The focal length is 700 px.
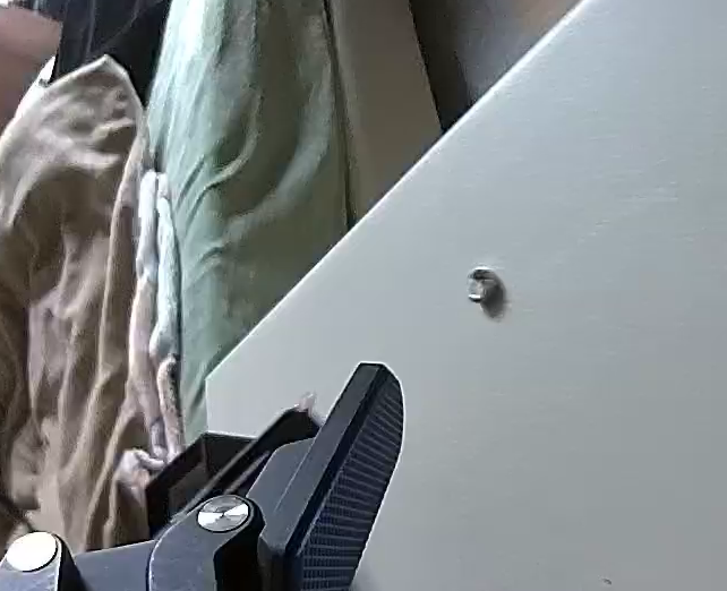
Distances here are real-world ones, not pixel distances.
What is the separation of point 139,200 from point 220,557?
63.9cm

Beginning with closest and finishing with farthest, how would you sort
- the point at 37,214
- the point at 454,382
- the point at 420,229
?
1. the point at 454,382
2. the point at 420,229
3. the point at 37,214

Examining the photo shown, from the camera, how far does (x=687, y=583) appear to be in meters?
0.166

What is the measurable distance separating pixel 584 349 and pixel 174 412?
0.396 meters

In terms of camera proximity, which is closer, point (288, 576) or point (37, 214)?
point (288, 576)

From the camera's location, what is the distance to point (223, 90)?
68.1 cm

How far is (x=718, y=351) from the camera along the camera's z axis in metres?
0.168

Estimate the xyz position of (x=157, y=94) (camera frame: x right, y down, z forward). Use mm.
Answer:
(-266, -234, 821)

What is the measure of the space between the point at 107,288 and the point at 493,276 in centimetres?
47.6

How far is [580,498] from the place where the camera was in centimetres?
20.3

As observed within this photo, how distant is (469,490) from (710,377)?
0.347ft

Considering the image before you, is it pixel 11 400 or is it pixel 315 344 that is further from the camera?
pixel 11 400

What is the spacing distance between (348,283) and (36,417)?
0.549 m

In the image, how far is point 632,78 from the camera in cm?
20.6

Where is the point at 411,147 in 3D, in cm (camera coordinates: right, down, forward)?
(5.5, -17.2, 81.0)

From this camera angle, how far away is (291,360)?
37.7 cm

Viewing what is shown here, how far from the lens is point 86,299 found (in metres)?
0.639

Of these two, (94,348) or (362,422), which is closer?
(362,422)

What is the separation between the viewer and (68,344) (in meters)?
0.637

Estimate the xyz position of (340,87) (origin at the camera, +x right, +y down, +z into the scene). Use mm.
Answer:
(-33, -237, 789)

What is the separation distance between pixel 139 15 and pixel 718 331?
0.969 m

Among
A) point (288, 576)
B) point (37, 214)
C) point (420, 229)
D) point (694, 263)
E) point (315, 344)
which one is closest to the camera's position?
point (288, 576)

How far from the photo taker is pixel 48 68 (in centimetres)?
130.4
